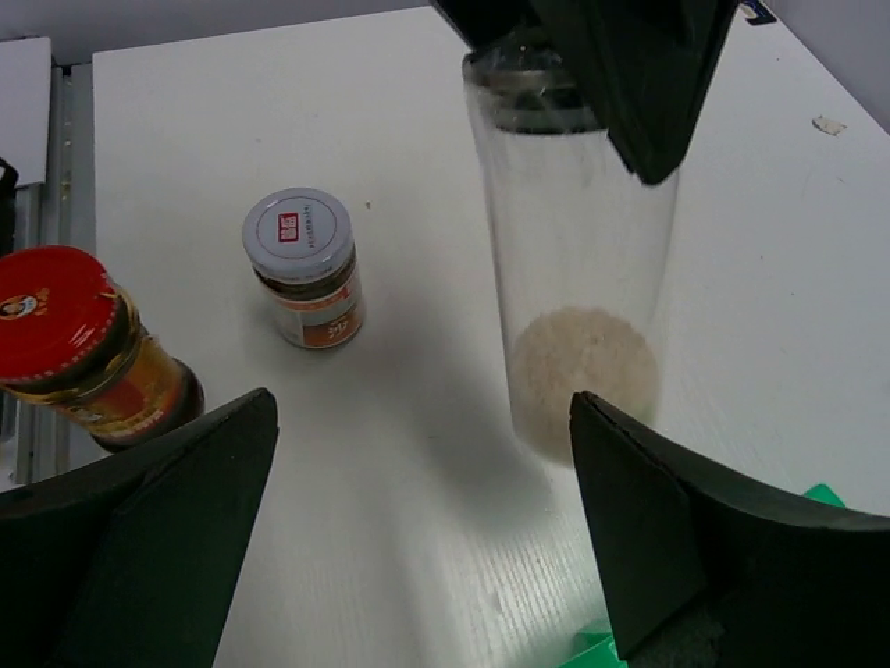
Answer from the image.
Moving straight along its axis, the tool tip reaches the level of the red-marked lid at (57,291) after 82 mm.
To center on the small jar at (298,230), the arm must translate left.
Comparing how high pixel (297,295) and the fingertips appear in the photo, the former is higher.
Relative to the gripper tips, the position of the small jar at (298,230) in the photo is higher.
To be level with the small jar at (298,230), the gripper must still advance 159 mm.
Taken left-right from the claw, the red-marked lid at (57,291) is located 162 mm to the left.
